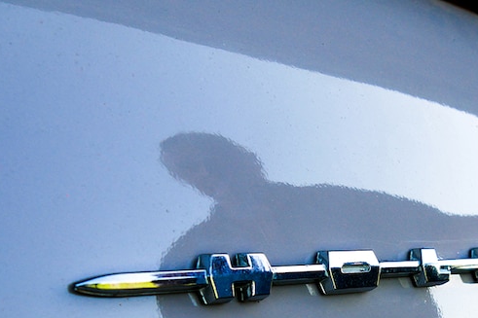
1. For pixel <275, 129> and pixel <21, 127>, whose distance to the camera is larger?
Pixel <275, 129> lies farther out.
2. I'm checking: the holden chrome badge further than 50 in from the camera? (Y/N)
N.
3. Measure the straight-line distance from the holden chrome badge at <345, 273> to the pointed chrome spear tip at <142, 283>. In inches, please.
roughly 3.6 in
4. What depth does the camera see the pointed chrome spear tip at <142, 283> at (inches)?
It's roughly 16.7 in from the lens.
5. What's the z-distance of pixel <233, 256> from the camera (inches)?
Estimated at 17.8 in.
